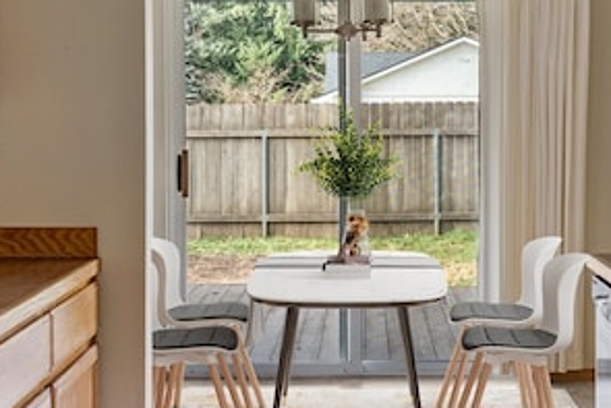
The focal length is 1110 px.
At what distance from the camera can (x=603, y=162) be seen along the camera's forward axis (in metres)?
5.42

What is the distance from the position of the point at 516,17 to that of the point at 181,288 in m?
2.15

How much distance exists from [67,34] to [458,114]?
9.04 feet

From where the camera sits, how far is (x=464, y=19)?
5572mm

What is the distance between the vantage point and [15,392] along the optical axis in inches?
101

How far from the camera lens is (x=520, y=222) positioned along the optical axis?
5396mm

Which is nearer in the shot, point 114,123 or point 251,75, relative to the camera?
point 114,123

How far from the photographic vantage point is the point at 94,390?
10.9ft

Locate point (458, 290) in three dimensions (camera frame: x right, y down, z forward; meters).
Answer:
(0.79, 0.45, 5.70)

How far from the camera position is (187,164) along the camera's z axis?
5.58 metres

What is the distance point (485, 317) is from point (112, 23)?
7.03 feet

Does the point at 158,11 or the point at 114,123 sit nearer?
the point at 114,123

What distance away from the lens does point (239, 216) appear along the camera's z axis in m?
5.67

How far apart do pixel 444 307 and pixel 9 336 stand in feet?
11.8

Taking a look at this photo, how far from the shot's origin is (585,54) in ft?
17.3

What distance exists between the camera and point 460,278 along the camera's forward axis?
18.7 ft

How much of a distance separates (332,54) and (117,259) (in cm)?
258

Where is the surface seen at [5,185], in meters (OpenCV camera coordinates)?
(-0.90, -0.06, 3.37)

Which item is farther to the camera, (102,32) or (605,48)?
(605,48)

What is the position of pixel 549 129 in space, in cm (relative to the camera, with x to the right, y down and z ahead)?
(119, -36, 533)

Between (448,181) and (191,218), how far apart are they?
4.34 ft
